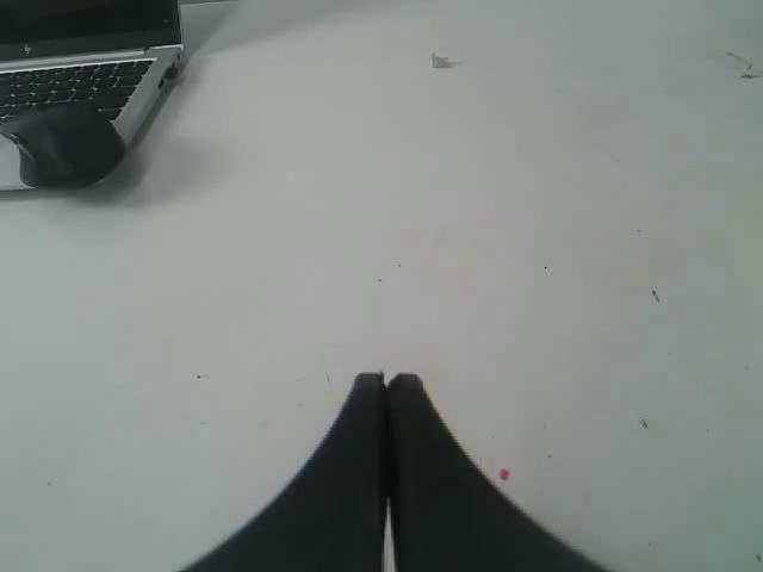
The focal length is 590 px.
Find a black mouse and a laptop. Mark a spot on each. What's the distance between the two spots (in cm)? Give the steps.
Black mouse: pixel (69, 145), depth ≈ 37.8 cm
Laptop: pixel (107, 54), depth ≈ 54.2 cm
Difference across the image ≈ 12.6 cm
Depth difference = 54.2 − 37.8 = 16.4 cm
Total distance = √(difference across the image² + depth difference²) = √(12.6² + 16.4²) = 20.7 cm
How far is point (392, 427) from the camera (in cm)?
9.3
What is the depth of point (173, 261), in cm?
35.4
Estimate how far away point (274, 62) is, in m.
0.55
